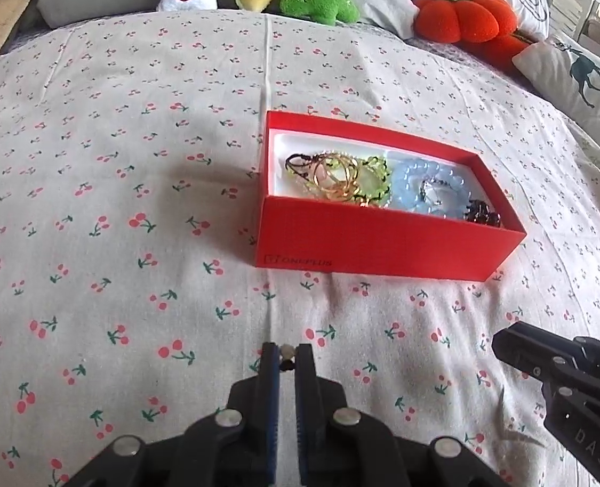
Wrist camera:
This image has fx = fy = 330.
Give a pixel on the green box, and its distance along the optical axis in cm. I can't find the green box in this picture.
In this picture, how far from the camera is the point at 338,281? Tell me briefly. Maybe 20.0 cm.
How far does the red box at 384,249 lie from the point of view of this shot? Tell me briefly. Somewhere near 18.9 cm.
Is the distance from the camera to the point at 177,238 greater than the distance to the point at 485,26? no
